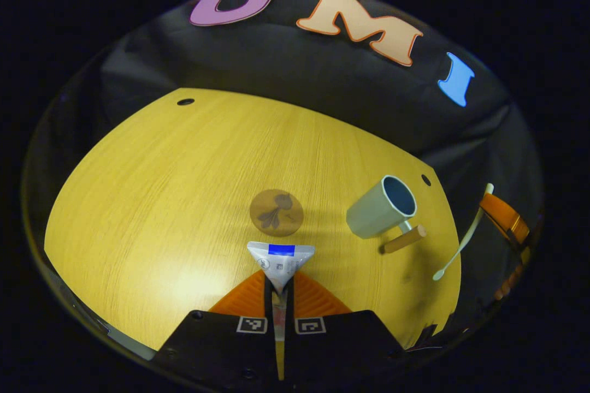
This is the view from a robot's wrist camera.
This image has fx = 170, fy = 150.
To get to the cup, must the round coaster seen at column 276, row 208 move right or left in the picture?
Right

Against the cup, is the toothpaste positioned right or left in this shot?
Left

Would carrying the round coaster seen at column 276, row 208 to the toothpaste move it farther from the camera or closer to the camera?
Closer

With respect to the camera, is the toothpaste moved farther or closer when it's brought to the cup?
Farther

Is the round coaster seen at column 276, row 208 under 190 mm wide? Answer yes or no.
Yes

